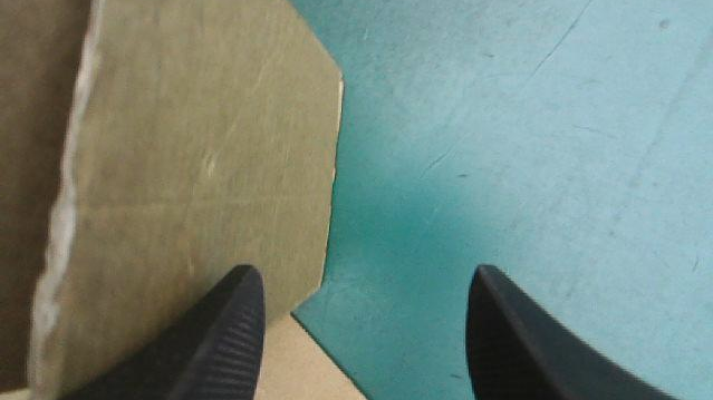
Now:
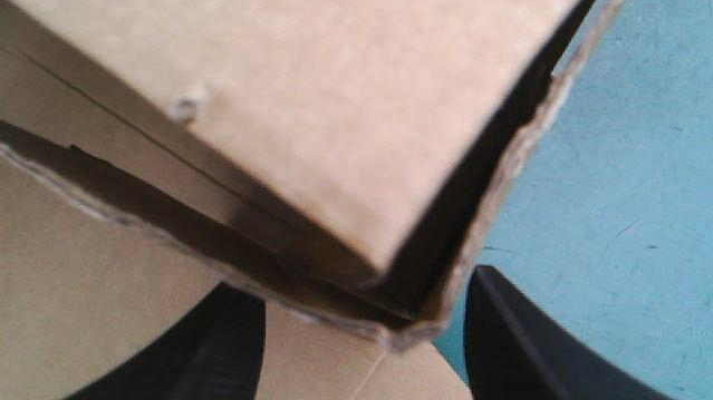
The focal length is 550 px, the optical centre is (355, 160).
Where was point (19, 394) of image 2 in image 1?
out of view
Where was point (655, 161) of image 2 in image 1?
[466, 90]
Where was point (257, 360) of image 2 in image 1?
on the gripper
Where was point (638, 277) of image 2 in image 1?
[449, 207]
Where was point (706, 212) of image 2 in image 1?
[515, 137]
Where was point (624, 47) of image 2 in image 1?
out of view
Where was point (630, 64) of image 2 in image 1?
out of view
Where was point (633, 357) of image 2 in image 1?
[443, 280]
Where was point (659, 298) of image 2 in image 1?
[468, 224]
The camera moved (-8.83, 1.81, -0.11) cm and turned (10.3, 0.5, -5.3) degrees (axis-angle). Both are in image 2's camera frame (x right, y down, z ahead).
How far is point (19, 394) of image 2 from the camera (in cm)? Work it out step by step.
In image 1: out of view, so can't triangulate
Depth ~ 25.3 cm
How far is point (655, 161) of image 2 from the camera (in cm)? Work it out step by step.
In image 1: (466, 90)
Lens distortion: small
Corrected for the turn = (466, 90) rotated by (-10.3, -0.5, 5.3) degrees = (462, 199)
Disparity in x = 462 - 655 = -193 px
Pixels from centre = 462 - 355 = 107 px
Depth = (focal length * move right - pixels from centre * move ahead) / disparity = (550 * (-8.83) - 107 * (-0.11)) / (-193) = (-4856.5 - (-11.77)) / (-193) = -4844.73 / (-193) = 25.1 cm
